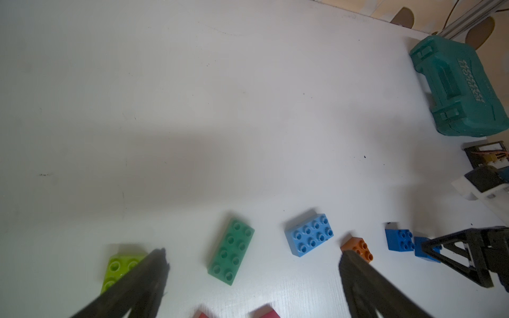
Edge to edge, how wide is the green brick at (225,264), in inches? approximately 1.2 inches
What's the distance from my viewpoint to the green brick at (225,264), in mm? approximately 205 millimeters
